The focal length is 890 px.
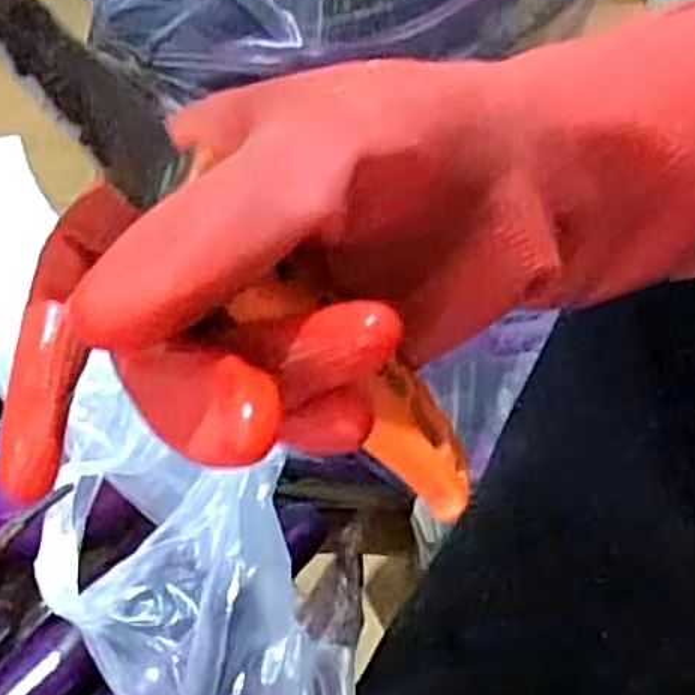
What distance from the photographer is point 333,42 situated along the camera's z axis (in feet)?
2.878

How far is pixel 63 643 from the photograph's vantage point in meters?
0.449

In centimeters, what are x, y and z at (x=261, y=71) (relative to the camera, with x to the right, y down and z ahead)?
(-8.4, -25.6, 85.2)

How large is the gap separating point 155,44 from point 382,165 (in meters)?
0.715

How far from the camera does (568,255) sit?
0.777ft

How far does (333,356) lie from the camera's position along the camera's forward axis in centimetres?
18.2

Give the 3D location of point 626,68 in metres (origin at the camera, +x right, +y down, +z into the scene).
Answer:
(0.065, -0.067, 0.238)

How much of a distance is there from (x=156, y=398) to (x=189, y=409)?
1.0 cm

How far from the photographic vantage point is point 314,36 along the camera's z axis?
855mm

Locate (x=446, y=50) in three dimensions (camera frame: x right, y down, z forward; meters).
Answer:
(0.090, -0.288, 0.929)

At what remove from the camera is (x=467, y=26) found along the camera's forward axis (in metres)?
0.919

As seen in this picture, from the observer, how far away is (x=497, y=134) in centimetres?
20.4

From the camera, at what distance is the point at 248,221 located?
0.170m

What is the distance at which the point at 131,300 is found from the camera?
160mm

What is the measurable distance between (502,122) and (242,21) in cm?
68.4
